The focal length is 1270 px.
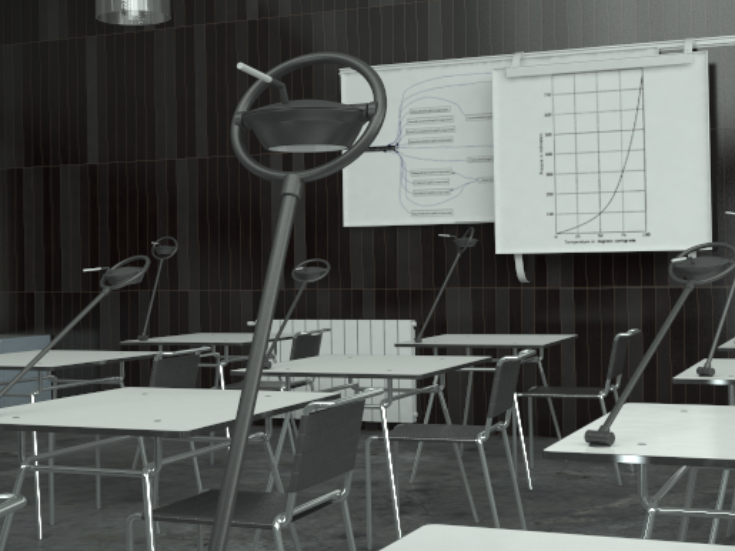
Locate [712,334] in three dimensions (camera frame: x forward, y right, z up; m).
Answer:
(7.14, 1.91, -0.33)

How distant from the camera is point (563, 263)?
743cm

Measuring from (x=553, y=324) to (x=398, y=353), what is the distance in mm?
945

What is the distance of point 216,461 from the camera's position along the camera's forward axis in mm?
6643

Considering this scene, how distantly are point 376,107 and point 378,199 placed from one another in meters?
6.68

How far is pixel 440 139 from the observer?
7.65m

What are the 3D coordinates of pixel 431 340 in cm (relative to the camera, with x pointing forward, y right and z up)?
(617, 31, -31)

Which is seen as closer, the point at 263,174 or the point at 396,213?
the point at 263,174

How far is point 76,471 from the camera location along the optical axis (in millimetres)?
2980

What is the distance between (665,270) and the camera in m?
7.22

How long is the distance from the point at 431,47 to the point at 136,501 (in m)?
3.55

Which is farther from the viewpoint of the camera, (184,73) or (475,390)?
(184,73)

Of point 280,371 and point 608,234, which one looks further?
point 608,234

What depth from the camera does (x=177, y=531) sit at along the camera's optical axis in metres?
4.86

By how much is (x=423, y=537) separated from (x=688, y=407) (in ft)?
5.35

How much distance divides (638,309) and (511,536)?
19.1 feet

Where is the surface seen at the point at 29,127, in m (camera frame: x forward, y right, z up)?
(8.76, -2.37, 1.04)

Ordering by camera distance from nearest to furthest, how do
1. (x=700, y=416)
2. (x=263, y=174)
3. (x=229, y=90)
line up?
1. (x=263, y=174)
2. (x=700, y=416)
3. (x=229, y=90)

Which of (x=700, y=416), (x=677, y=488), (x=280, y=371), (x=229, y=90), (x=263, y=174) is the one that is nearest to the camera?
(x=263, y=174)

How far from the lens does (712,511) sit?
241 centimetres

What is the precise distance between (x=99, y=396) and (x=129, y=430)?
0.79 m

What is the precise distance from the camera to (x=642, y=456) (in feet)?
7.57

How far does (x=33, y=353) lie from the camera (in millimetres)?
5512
